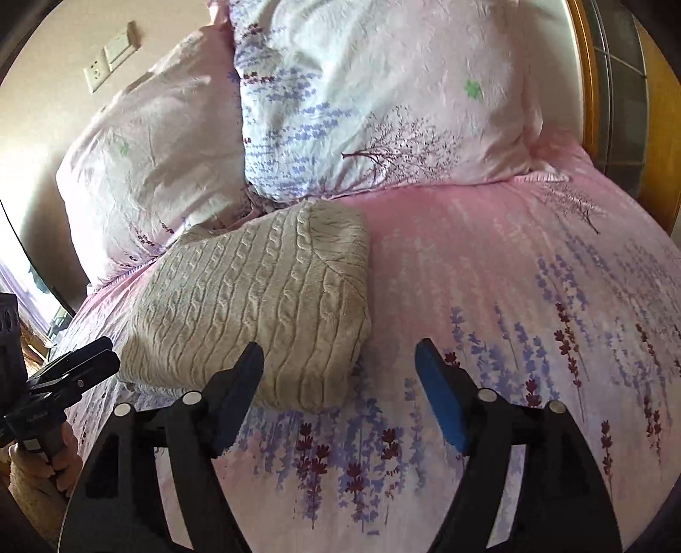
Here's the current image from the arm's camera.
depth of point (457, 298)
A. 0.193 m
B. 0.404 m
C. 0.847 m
A

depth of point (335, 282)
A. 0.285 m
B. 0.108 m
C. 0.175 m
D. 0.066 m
C

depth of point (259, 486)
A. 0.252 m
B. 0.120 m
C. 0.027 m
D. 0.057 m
B

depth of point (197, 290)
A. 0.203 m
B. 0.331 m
A

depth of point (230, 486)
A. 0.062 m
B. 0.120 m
B

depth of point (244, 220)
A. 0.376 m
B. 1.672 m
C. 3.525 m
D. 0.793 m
A

